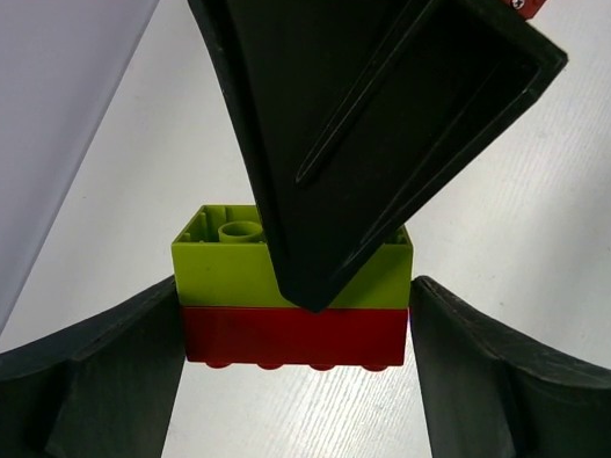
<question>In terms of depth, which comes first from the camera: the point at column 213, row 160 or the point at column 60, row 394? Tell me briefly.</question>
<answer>It's the point at column 60, row 394.</answer>
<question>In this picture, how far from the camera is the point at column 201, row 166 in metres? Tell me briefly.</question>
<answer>Close to 0.48 metres.</answer>
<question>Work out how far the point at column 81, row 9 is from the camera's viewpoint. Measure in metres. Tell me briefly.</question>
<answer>I'd estimate 0.54 metres.</answer>
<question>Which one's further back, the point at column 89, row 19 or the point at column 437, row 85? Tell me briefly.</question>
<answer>The point at column 89, row 19 lies farther out.</answer>
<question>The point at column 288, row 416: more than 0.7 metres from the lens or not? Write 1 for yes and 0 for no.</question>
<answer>0</answer>
